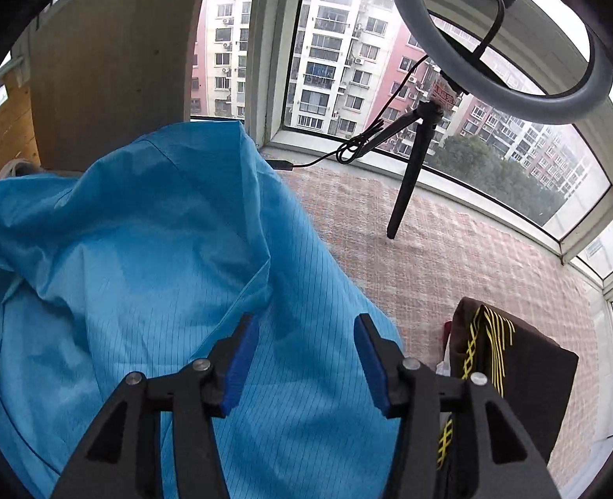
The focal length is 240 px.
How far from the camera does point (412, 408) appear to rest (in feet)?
0.174

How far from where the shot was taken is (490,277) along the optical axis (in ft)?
0.954

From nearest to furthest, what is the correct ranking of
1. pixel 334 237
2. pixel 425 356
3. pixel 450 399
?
pixel 450 399 < pixel 425 356 < pixel 334 237

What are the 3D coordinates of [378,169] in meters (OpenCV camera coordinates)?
(0.114, -0.127, 0.360)

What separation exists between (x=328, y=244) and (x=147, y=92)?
11.51 inches

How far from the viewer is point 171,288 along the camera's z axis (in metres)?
0.212

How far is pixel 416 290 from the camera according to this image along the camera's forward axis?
0.847ft

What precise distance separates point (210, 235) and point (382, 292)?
197 mm

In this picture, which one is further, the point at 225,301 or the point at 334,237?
the point at 334,237

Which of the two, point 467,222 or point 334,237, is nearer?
point 334,237

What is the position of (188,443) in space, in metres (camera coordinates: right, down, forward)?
(-0.030, 0.048, 0.041)

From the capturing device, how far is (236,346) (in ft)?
0.287

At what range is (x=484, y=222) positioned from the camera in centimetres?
36.0

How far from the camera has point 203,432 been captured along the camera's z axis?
0.045 m

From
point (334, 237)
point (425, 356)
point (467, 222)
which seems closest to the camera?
point (425, 356)

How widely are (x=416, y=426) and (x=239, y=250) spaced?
0.227m

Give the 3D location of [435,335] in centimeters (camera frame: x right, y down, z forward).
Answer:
(14.4, 9.4, 23.0)

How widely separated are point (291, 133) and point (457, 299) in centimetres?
35.4

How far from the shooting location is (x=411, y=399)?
57 mm

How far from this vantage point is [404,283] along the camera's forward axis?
0.262 metres

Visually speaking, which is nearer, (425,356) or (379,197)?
(425,356)

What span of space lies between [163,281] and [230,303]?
77 millimetres
